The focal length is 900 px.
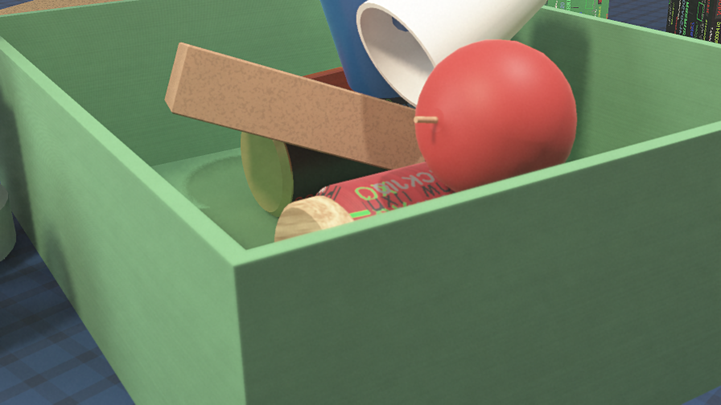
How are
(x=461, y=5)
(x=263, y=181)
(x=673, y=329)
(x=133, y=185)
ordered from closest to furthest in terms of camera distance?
(x=133, y=185)
(x=673, y=329)
(x=461, y=5)
(x=263, y=181)

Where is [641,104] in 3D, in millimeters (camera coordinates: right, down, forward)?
(153, -54, 488)

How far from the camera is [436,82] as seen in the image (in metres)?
0.358

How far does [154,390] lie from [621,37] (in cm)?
31.0

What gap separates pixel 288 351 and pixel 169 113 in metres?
0.410

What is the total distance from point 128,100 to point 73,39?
0.181 feet

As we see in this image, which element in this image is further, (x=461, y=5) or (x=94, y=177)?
(x=461, y=5)

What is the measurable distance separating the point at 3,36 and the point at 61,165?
19.9 cm

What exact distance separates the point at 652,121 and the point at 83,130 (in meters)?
0.298

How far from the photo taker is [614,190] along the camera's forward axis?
306 millimetres

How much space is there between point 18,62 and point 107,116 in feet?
0.541

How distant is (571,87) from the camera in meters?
0.532

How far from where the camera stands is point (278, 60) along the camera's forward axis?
26.20 inches

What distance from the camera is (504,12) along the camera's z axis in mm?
456

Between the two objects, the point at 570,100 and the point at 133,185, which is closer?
the point at 133,185

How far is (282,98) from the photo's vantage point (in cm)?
44.4

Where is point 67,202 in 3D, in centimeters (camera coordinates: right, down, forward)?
(-13.4, 0.0, 41.2)

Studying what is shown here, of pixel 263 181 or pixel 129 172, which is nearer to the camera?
pixel 129 172

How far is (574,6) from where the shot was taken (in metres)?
0.883

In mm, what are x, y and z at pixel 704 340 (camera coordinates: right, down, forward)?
(140, 56, 366)

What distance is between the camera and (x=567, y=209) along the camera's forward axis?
0.297 metres

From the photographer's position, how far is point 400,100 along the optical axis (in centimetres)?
56.0

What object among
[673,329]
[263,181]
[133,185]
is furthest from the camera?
[263,181]
